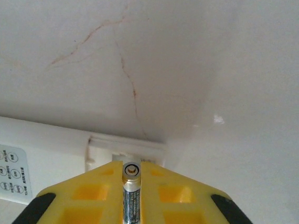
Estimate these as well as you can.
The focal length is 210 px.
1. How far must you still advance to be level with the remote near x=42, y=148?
10 mm.
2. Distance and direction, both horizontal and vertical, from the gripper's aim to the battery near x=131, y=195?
1 mm to the left, 7 mm down.
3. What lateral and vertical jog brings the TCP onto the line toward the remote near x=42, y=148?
45 mm to the left, 4 mm up.
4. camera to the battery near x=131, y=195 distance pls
90 mm.
